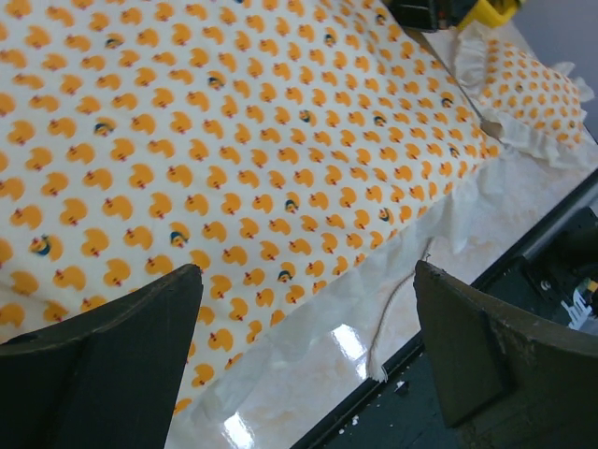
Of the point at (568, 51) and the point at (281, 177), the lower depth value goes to the point at (281, 177).
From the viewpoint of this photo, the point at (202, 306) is 23.4cm away.
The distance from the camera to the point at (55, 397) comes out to 6.4cm.
